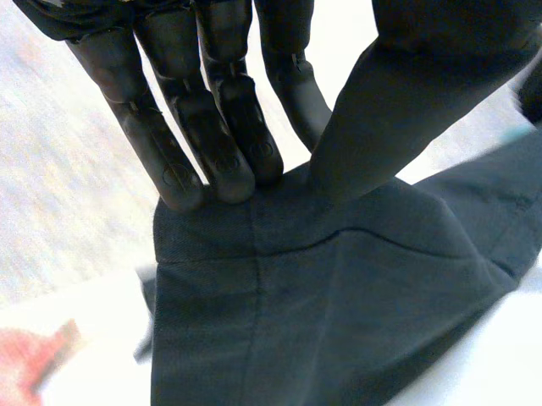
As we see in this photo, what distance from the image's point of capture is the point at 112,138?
595 mm

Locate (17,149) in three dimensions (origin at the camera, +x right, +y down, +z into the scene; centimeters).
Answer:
(-41.5, -9.2, 53.7)

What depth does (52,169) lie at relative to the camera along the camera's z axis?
0.56 meters

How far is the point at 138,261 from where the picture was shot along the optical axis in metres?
0.63

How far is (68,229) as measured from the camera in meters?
0.58

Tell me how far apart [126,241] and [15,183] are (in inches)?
7.76

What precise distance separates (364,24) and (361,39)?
3.9cm

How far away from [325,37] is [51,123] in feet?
1.98

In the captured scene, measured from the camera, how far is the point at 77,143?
0.57 meters

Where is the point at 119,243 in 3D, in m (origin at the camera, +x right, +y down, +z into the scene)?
(-0.282, 0.070, 0.615)

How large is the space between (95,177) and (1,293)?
9.43 inches

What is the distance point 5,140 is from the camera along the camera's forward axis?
0.53 metres

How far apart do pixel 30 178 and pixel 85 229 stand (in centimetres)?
11.9

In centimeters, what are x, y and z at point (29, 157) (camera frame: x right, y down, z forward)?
(-40.1, -8.0, 54.4)

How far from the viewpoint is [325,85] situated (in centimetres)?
78.7

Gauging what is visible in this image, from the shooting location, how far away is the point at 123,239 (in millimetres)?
615

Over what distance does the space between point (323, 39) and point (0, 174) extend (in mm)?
698

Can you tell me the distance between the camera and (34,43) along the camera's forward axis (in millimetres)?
534
